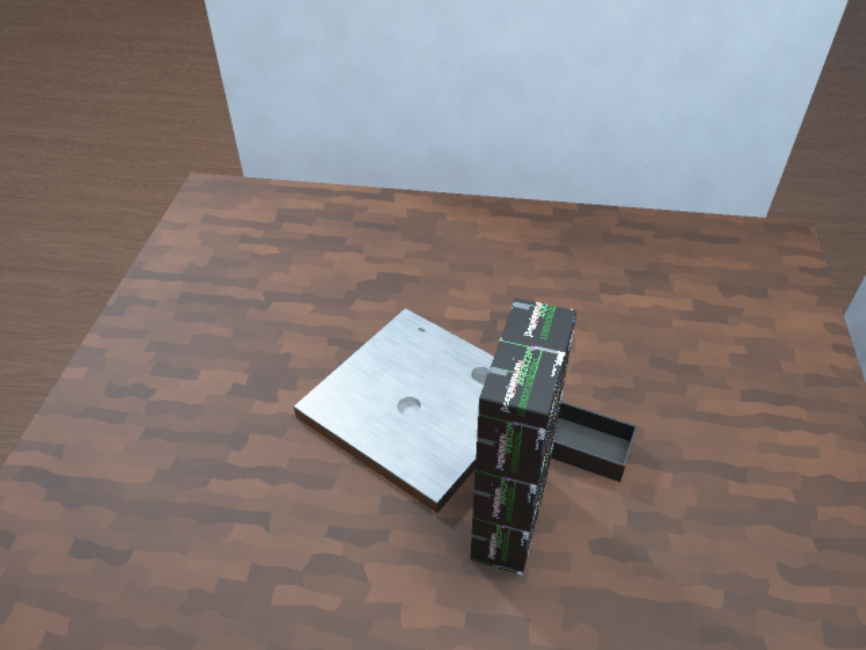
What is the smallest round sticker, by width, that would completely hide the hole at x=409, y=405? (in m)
about 0.022 metres
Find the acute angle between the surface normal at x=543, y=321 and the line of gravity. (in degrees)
about 0 deg
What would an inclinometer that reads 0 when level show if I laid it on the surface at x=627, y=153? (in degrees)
about 90 deg
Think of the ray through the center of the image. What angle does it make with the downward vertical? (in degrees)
about 44 deg
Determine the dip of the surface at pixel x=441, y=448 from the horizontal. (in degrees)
about 0 deg
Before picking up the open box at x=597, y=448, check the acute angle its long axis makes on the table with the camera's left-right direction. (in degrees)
about 24 deg
